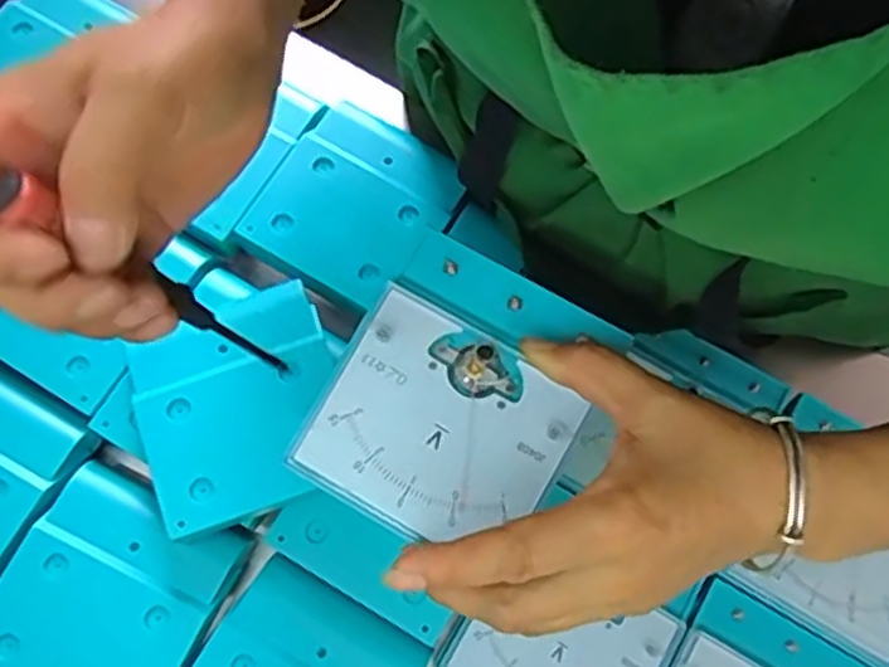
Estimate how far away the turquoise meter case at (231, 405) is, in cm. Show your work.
Opposite edges: (220, 271), (220, 529)
Physical span: about 13.5 cm
Apparent span = 529 - 271 = 258 px
Focal length: about 850 px
Distance from the camera = focal length * physical span / apparent span = 850 * 13.5 / 258 = 44.5 cm
